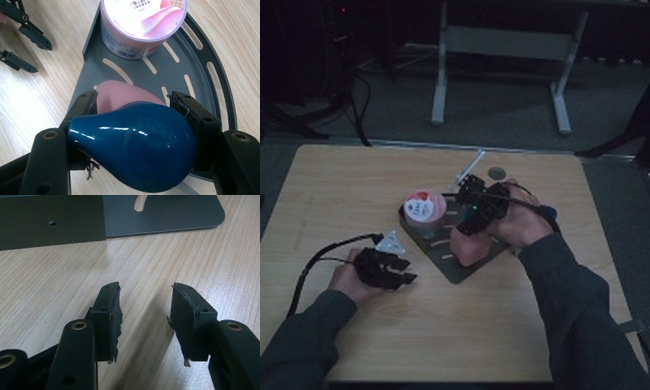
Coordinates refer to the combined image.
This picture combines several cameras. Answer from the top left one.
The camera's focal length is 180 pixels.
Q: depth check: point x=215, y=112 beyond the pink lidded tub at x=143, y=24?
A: yes
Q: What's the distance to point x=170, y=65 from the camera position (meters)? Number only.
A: 0.267
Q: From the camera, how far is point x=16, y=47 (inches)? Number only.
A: 9.0
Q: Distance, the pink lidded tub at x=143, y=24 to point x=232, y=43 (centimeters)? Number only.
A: 18.1
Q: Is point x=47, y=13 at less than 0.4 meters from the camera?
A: yes
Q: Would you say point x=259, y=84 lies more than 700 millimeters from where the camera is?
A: no
